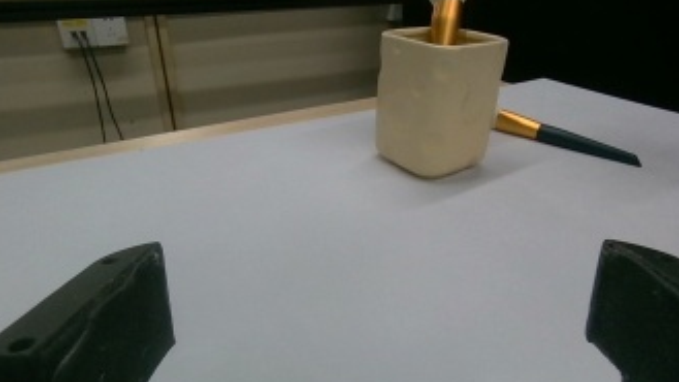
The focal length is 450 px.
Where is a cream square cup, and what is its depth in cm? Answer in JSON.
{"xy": [438, 83], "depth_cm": 33.3}
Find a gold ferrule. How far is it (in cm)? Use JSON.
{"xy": [512, 122], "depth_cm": 47.4}
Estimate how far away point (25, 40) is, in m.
1.181
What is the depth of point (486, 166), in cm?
41.0
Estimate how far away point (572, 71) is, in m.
1.064
